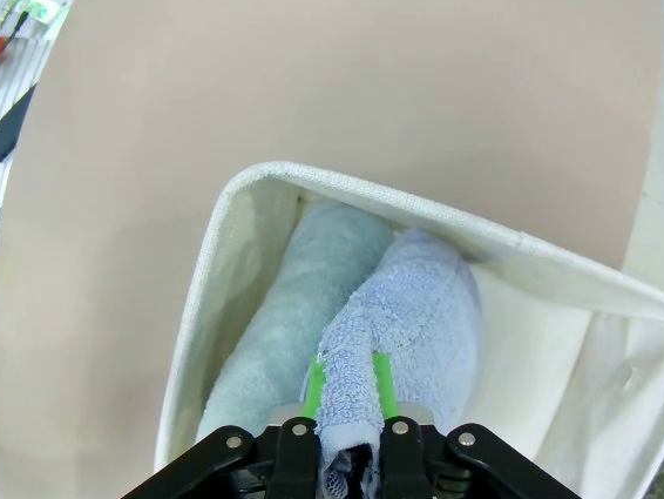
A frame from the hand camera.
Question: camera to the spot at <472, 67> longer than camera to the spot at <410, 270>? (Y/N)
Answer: Y

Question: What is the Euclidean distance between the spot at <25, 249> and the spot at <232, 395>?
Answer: Straight line: 0.324 m.

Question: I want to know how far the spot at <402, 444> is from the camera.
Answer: 0.093 m from the camera.

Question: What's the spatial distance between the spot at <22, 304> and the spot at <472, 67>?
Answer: Close to 0.488 m.

